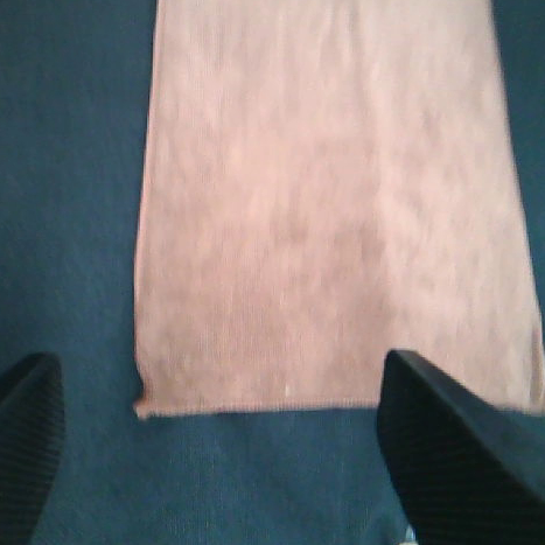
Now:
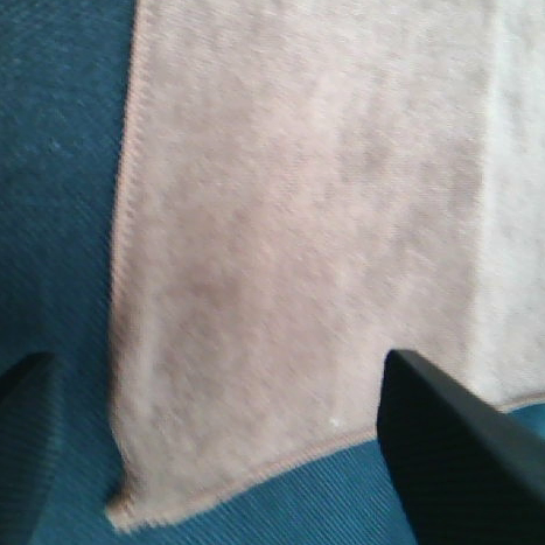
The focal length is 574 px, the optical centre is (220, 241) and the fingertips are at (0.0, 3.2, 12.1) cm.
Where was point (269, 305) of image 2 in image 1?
[230, 313]
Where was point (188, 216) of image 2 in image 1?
[175, 259]
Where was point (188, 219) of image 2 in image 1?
[175, 261]
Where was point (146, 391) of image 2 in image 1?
[154, 346]
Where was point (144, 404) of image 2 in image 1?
[153, 353]
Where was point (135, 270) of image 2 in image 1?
[147, 283]
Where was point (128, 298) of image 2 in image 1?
[143, 297]
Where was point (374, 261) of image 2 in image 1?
[305, 293]
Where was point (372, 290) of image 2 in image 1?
[307, 310]
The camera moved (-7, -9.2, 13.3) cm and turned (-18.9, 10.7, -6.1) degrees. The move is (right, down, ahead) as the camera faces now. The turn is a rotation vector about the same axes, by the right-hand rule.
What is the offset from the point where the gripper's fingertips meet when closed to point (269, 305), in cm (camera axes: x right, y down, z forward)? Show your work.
Match in image 1: (230, 313)
Lens distortion: small
With the camera's turn undone = (230, 313) rotated by (18.9, -10.7, 6.1) degrees = (123, 116)
Shift in y = 116 - 305 = -189 px
Pixels from centre = 116 - 241 = -125 px
Depth = (focal length * move down - pixels from centre * move ahead) / shift = (574 * (-9.2) - (-125) * 13.3) / (-189) = (-5280.8 - (-1662.5)) / (-189) = -3618.3 / (-189) = 19.1 cm
Right of the camera = (x - centre x) * depth / focal length = (269 - 220) * 19.1 / 574 = 1.6 cm
Down from the camera = (y - centre y) * depth / focal length = (305 - 241) * 19.1 / 574 = 2.1 cm
Offset = (right, down, depth) - fingertips = (1.6, 2.1, 19.1) - (0.0, 3.2, 12.1) = (1.6, -1.1, 7.0) cm
Between the fingers? no
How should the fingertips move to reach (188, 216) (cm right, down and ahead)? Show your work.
Match in image 1: (175, 259)
Lens distortion: small
With the camera's turn undone = (175, 259) rotated by (18.9, -10.7, 6.1) degrees = (67, 50)
Shift in y = 50 - 216 = -166 px
Pixels from centre = 50 - 241 = -191 px
Depth = (focal length * move down - pixels from centre * move ahead) / shift = (574 * (-9.2) - (-191) * 13.3) / (-166) = (-5280.8 - (-2540.3)) / (-166) = -2740.5 / (-166) = 16.5 cm
Right of the camera = (x - centre x) * depth / focal length = (188 - 220) * 16.5 / 574 = -0.9 cm
Down from the camera = (y - centre y) * depth / focal length = (216 - 241) * 16.5 / 574 = -0.7 cm
Offset = (right, down, depth) - fingertips = (-0.9, -0.7, 16.5) - (0.0, 3.2, 12.1) = (-0.9, -3.9, 4.4) cm
Between the fingers? no
